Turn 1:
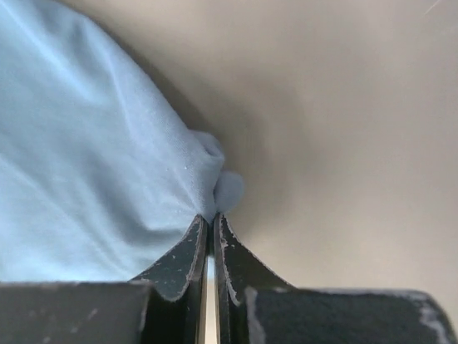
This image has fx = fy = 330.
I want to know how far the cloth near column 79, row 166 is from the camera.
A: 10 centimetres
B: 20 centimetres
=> B
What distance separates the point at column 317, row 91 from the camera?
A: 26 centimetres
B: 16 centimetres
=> B
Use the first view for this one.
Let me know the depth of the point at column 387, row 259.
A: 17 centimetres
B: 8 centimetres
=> A
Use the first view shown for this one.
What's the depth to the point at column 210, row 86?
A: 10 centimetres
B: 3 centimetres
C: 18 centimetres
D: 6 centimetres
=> C
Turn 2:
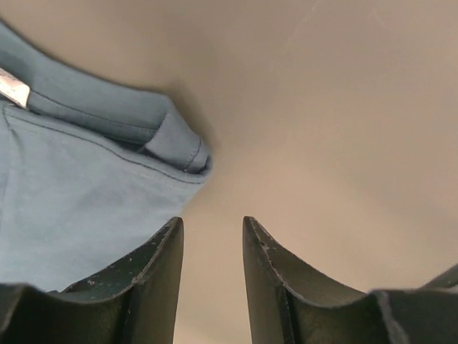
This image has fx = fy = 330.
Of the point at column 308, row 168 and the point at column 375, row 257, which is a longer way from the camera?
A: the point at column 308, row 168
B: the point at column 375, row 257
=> B
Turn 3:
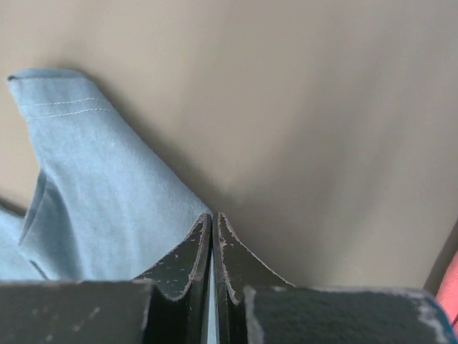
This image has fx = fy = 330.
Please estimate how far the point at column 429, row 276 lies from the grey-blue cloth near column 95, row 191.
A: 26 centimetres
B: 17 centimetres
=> B
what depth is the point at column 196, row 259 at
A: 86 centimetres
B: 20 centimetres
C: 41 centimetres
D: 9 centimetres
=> D
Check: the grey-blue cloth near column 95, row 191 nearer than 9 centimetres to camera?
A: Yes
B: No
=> B
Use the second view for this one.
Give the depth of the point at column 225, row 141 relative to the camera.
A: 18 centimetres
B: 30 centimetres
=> A
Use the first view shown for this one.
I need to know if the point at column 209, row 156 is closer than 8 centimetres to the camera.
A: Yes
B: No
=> B
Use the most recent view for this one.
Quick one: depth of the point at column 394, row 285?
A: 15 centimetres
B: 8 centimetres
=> A
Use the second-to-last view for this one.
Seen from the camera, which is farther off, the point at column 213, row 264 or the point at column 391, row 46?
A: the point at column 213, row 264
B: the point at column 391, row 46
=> A
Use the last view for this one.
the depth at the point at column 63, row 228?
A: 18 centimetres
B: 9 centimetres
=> A
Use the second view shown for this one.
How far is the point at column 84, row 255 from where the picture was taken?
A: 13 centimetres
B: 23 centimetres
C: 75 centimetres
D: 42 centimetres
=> B
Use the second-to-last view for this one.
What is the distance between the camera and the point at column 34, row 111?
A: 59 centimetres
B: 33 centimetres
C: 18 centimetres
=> C
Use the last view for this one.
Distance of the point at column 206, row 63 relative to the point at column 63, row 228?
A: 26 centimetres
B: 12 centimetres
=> B
